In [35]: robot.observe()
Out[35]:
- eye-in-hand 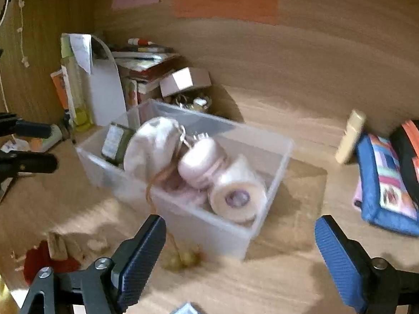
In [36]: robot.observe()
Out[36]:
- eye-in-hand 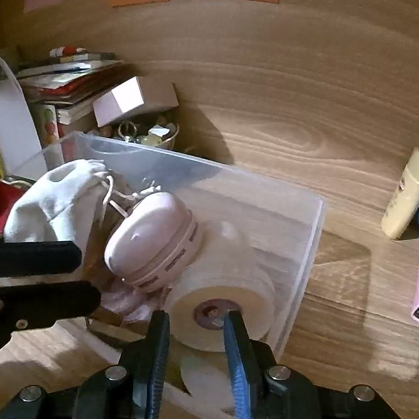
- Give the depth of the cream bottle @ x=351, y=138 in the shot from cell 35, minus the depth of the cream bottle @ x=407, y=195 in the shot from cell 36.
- 12.4 centimeters
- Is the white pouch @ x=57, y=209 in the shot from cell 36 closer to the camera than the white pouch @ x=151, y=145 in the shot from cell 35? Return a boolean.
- true
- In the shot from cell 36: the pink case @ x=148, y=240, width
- 5.6 centimeters
